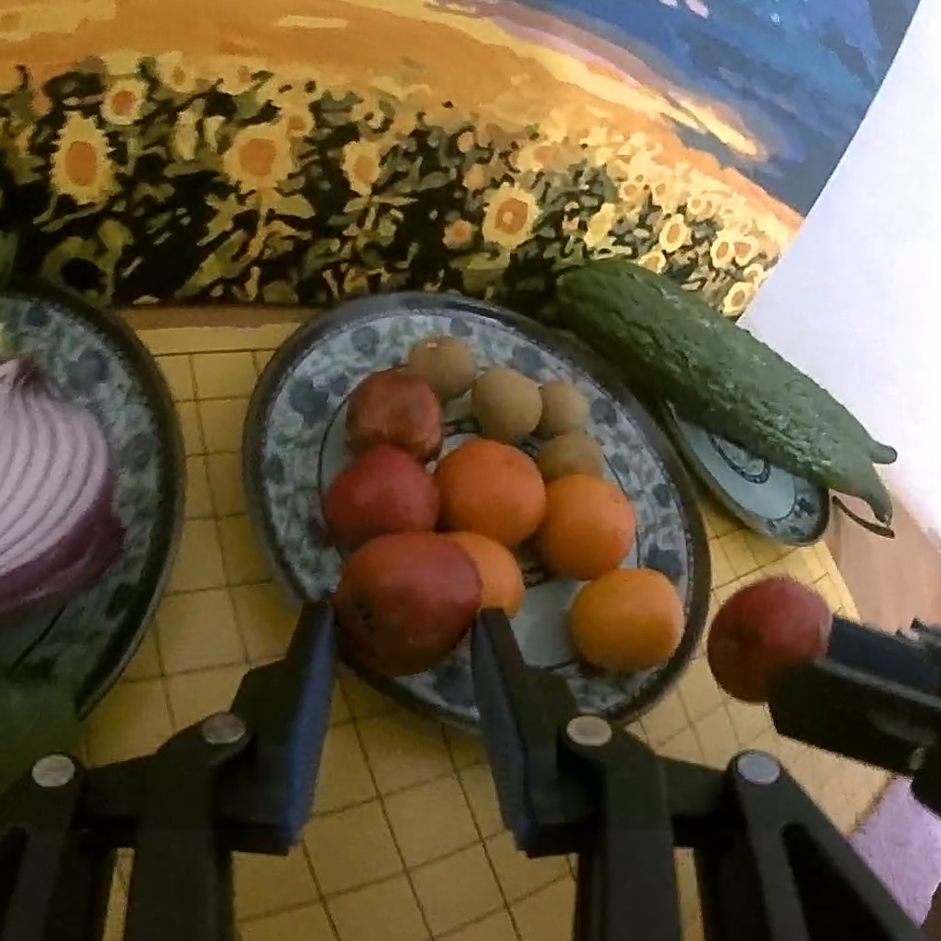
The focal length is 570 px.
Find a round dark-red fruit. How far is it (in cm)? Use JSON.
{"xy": [409, 600], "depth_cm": 11.0}
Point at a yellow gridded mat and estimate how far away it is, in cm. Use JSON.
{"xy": [423, 938], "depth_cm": 11.3}
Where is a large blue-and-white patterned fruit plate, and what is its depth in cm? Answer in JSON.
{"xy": [687, 530], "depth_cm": 20.5}
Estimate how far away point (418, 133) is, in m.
0.182
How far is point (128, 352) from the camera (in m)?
0.162
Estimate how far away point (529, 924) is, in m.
0.121
